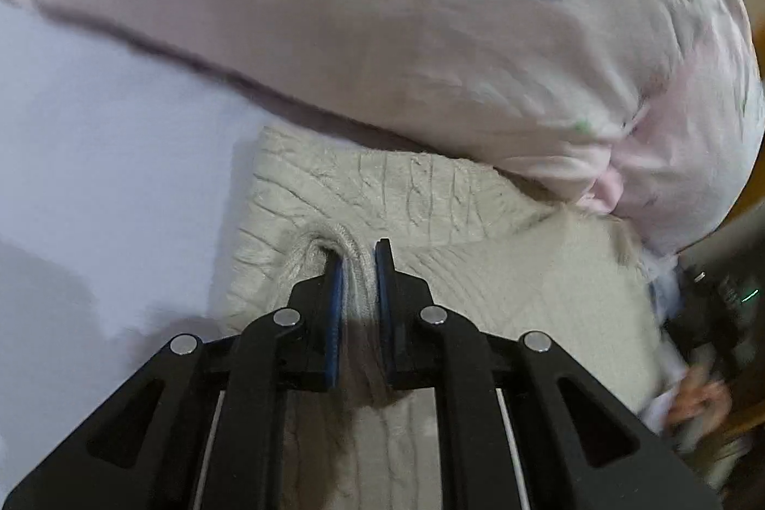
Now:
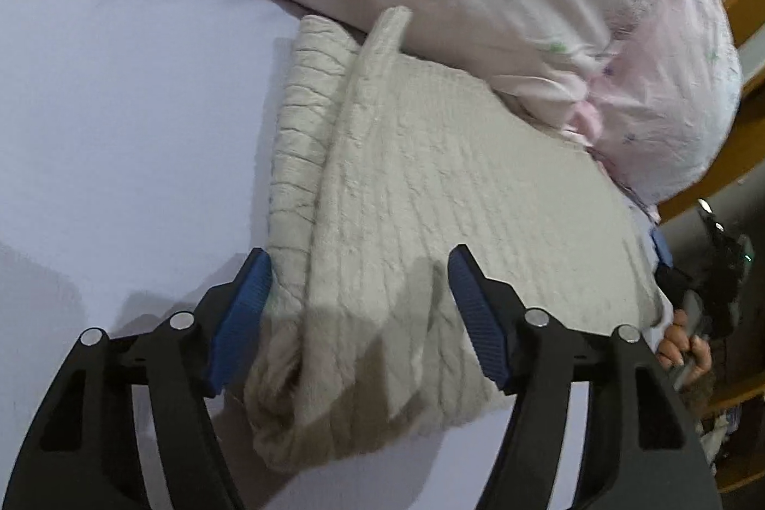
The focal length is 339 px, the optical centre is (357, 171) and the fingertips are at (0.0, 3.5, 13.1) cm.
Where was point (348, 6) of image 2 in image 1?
[327, 94]
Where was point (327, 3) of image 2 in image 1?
[302, 90]
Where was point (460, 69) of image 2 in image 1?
[463, 158]
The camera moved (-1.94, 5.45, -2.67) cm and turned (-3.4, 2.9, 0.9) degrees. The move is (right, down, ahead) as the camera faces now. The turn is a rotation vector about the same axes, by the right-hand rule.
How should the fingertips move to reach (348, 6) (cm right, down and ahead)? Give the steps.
Same point in image 1: (327, 94)
Lens distortion: too large to triangulate
Estimated depth ~ 19.0 cm
Right of the camera ~ -0.6 cm
Down from the camera ~ -10.1 cm
Offset = (right, down, depth) - fingertips = (-0.6, -10.1, 19.0) - (0.0, 3.5, 13.1) = (-0.6, -13.6, 5.9) cm
Between the fingers? no
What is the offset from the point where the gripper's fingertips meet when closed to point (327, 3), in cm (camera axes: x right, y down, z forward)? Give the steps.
Same point in image 1: (302, 90)
Lens distortion: too large to triangulate
Estimated depth ~ 18.7 cm
Right of the camera ~ -1.8 cm
Down from the camera ~ -10.2 cm
Offset = (right, down, depth) - fingertips = (-1.8, -10.2, 18.7) - (0.0, 3.5, 13.1) = (-1.8, -13.7, 5.6) cm
Between the fingers? no
